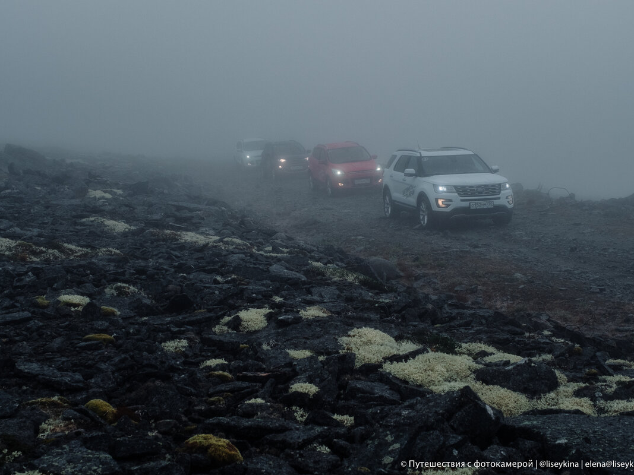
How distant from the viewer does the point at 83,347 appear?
245 inches

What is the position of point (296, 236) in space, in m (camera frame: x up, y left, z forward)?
(0.03, 0.66, 17.99)

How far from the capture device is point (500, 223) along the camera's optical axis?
16824 millimetres

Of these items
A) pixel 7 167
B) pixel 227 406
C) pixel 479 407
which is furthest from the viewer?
pixel 7 167

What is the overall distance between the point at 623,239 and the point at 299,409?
12.5m

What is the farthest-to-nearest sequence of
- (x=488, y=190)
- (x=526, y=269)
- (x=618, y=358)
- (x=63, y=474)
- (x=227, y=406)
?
(x=488, y=190), (x=526, y=269), (x=618, y=358), (x=227, y=406), (x=63, y=474)

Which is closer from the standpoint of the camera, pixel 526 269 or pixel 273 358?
pixel 273 358

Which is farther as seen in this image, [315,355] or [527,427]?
[315,355]

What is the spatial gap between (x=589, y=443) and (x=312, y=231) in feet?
47.7

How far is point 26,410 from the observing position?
14.7 feet

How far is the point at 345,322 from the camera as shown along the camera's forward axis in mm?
7851

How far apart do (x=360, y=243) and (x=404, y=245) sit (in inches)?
56.0

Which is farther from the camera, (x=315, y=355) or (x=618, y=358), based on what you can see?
(x=618, y=358)

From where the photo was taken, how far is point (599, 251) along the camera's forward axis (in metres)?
13.4

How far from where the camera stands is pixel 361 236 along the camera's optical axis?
16.9 meters

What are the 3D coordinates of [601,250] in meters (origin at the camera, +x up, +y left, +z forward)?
(-0.32, -6.87, 13.45)

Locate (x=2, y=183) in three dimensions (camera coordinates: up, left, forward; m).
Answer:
(1.88, 10.90, 18.94)

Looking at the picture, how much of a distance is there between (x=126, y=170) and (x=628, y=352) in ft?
103

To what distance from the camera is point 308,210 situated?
2215 cm

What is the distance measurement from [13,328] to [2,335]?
0.33m

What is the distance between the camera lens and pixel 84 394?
5049 millimetres

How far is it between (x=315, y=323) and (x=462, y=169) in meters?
10.4

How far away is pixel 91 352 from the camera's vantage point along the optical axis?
20.2 feet
